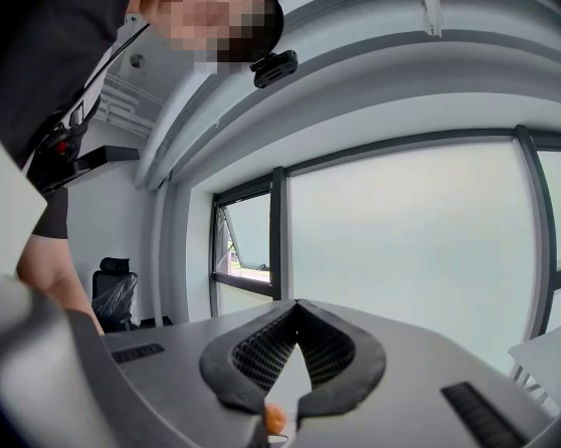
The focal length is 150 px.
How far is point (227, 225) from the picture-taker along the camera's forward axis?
65.43 inches

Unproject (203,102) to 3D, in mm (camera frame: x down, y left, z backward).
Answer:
(-699, 464, -706)

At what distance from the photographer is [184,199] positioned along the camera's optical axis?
152.1 centimetres

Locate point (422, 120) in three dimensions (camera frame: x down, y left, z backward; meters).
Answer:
(-0.502, -0.664, -0.453)

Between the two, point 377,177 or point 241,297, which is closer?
point 377,177

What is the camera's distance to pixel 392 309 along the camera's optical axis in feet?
2.050

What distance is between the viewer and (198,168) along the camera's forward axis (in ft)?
4.521

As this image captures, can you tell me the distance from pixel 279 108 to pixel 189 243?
53.59 inches

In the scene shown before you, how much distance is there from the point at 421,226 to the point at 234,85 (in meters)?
1.184

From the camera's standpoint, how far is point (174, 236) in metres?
1.620

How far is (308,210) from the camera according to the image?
100.4 cm

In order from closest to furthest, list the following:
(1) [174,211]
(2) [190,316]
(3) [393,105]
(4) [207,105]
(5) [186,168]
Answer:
(3) [393,105] < (4) [207,105] < (2) [190,316] < (5) [186,168] < (1) [174,211]

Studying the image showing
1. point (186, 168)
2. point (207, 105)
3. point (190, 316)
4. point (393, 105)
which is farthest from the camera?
point (186, 168)

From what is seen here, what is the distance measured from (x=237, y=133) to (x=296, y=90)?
51.8 cm

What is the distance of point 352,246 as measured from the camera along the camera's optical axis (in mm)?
807

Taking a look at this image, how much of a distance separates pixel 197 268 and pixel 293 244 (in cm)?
101.9

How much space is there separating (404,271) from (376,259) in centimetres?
16.4

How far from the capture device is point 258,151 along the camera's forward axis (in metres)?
0.864

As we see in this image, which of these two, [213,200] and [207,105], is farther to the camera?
[213,200]

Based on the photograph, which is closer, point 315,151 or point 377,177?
point 377,177

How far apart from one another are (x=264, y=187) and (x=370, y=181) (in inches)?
29.77

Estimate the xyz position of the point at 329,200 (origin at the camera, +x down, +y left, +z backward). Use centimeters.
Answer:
(-15.0, -30.8, -92.2)

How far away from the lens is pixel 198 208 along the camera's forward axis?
146.6cm
